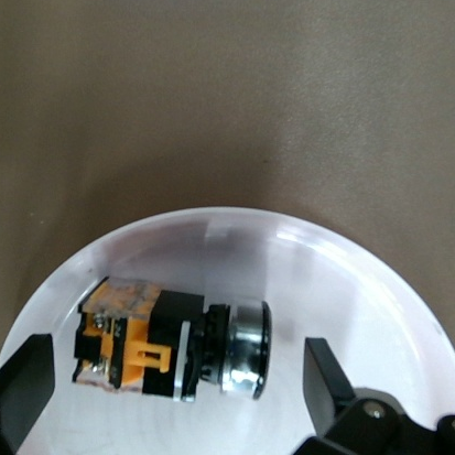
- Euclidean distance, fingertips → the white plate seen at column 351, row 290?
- 6.9 cm
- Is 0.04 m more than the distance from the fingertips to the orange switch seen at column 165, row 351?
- yep
